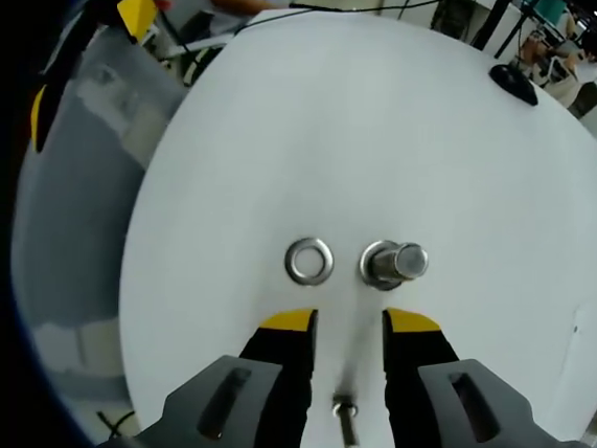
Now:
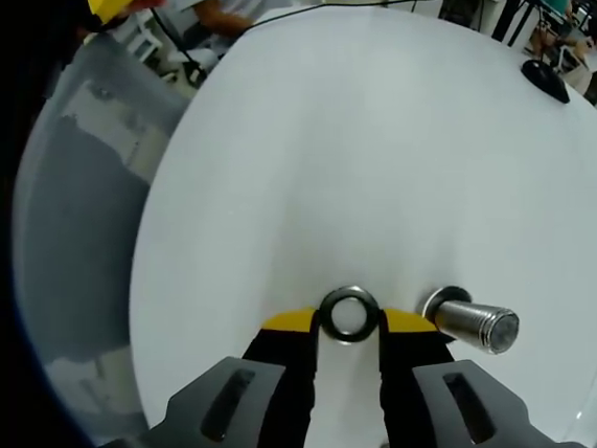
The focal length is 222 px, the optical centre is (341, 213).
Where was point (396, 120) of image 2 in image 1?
[363, 115]
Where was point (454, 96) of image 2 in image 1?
[419, 97]
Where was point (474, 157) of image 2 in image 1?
[429, 148]
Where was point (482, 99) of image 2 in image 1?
[447, 101]
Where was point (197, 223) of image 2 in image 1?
[192, 190]
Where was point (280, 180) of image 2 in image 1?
[264, 158]
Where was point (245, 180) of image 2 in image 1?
[235, 157]
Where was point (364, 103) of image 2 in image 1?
[338, 100]
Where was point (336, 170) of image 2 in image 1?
[308, 152]
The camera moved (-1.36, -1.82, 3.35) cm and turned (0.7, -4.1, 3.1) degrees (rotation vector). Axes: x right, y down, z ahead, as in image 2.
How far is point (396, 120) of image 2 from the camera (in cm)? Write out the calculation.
In image 1: (363, 115)
Lens distortion: too large to triangulate
Estimated depth ≈ 15.8 cm
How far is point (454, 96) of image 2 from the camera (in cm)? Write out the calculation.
In image 1: (419, 97)
Lens distortion: too large to triangulate
Estimated depth ≈ 16.8 cm
